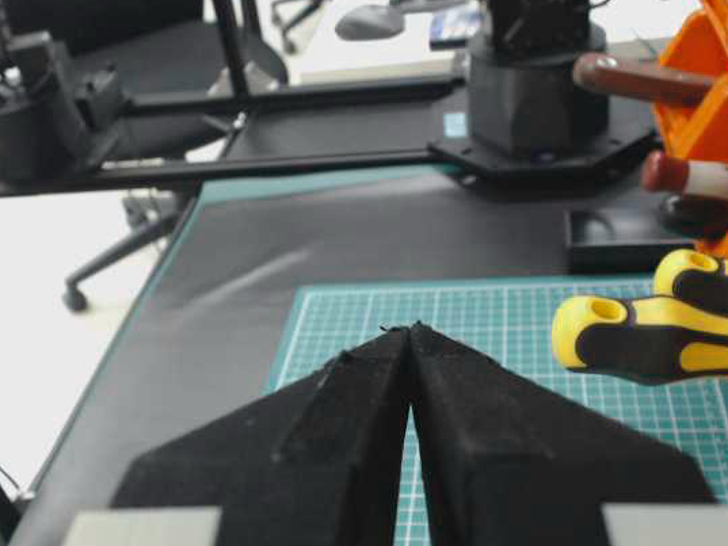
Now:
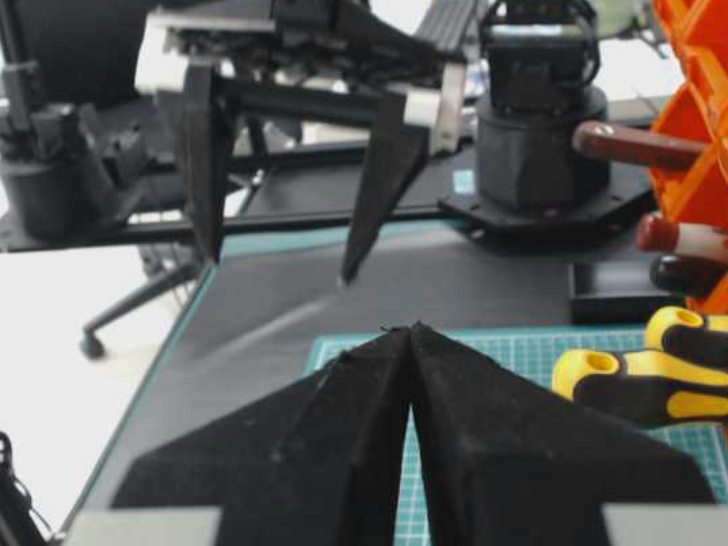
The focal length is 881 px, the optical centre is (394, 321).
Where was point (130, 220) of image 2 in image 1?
[105, 165]
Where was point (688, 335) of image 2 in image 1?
[701, 281]
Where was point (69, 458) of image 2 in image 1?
[52, 414]
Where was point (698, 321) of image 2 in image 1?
[713, 266]
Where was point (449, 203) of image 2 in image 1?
[440, 148]
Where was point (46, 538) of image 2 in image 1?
[12, 498]
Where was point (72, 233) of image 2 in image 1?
[43, 179]
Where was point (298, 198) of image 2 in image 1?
[282, 142]
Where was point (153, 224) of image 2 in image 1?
[130, 169]
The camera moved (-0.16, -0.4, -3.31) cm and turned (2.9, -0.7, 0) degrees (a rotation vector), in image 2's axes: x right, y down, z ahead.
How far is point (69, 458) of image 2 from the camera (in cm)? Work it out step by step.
Match in image 1: (52, 414)
Lens distortion: small
With the camera's turn undone = (52, 414) rotated by (-2.9, 0.7, 0) degrees = (62, 459)
Shift in x = 62 - 69 = -7 px, too small to triangulate
Depth by eye ≈ 165.4 cm
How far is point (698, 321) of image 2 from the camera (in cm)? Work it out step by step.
Match in image 1: (713, 266)
Lens distortion: small
With the camera's turn undone = (713, 266) rotated by (-2.9, 0.7, 0) degrees = (725, 311)
Shift in x = 725 - 698 = 27 px
Pixels from centre = 725 - 394 = 331 px
Depth = (focal length · move right - pixels from centre · move ahead) / shift = (881 · (-0.16) - 331 · (-3.31)) / 27 = (-140.96 - (-1095.61)) / 27 = 954.65 / 27 = 35.4 cm
